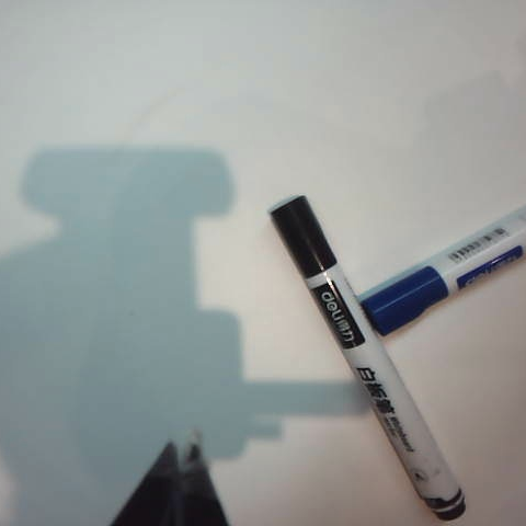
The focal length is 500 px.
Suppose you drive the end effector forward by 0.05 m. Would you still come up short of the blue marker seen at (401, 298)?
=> yes
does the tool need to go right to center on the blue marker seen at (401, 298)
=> yes
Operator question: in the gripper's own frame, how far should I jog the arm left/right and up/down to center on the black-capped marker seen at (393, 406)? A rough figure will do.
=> 0.07 m right, 0.06 m down
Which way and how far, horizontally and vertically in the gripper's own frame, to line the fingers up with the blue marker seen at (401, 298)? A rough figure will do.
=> 0.08 m right, 0.03 m down
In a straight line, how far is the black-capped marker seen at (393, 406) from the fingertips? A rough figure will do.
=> 0.13 m
